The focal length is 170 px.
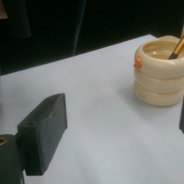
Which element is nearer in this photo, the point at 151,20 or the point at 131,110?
the point at 131,110

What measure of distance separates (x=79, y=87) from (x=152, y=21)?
2.771ft

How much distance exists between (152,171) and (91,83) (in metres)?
0.23

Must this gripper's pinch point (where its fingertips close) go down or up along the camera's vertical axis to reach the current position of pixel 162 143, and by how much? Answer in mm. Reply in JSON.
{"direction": "down", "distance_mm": 75}

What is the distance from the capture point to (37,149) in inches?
2.72

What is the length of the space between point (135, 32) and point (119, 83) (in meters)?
0.71

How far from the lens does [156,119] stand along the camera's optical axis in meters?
0.29

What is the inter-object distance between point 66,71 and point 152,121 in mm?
260

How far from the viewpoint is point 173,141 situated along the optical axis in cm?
25.3

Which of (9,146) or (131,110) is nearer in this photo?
(9,146)

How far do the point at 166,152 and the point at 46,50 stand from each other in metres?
0.69

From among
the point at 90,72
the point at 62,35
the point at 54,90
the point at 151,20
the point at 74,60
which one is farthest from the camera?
the point at 151,20

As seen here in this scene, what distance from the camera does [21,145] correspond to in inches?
2.72

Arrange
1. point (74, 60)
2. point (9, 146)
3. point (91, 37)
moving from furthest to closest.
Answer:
point (91, 37), point (74, 60), point (9, 146)

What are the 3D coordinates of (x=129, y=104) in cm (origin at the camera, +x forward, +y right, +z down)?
(32.8, 7.5, 2.5)

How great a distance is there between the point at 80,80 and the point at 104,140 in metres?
0.18

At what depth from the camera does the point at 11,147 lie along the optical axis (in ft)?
0.20

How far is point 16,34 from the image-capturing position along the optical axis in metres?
0.23

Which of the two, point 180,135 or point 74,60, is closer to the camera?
point 180,135

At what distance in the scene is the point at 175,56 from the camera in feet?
0.94

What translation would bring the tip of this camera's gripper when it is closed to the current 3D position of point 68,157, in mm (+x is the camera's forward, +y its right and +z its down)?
(148, -55, 94)

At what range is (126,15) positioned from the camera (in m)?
0.88

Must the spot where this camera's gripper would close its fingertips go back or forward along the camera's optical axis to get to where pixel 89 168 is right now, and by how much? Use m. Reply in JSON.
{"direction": "forward", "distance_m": 0.130}

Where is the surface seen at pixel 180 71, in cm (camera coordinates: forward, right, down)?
(25.6, 14.3, -3.3)

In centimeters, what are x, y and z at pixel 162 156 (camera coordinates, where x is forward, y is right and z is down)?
(23.7, 10.5, 9.5)

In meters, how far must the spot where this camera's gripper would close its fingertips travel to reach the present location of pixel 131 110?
0.21

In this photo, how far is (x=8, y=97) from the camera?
15.44 inches
